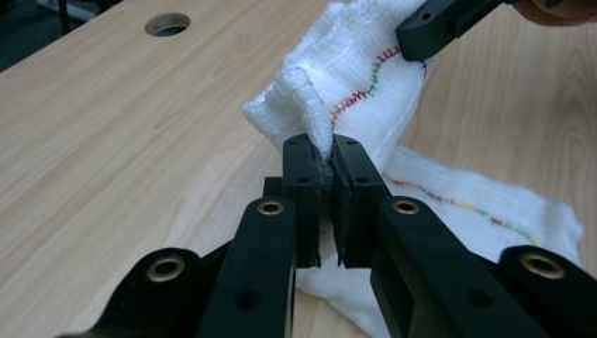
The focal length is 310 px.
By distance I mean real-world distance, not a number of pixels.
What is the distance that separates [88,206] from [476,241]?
0.257 m

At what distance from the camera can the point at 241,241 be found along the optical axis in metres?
0.063

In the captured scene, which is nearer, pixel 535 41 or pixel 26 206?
pixel 26 206

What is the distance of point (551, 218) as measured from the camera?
199mm

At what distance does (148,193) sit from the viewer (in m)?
0.213

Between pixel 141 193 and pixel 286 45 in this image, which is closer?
pixel 141 193

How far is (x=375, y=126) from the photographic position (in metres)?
0.125

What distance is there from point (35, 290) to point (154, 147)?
0.114m

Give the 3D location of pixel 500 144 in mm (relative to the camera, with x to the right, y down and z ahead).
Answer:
(157, -19, 236)

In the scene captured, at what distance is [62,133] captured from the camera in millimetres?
246

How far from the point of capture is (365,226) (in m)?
0.080

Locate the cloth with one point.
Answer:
(331, 106)

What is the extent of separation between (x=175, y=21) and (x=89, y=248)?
0.271 metres

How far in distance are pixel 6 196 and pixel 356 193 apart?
0.257 m

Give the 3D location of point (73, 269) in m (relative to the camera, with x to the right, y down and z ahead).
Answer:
(-0.136, 0.061, 0.183)

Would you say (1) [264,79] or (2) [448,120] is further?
(1) [264,79]

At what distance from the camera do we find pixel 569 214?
0.655ft

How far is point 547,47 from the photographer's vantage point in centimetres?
30.8
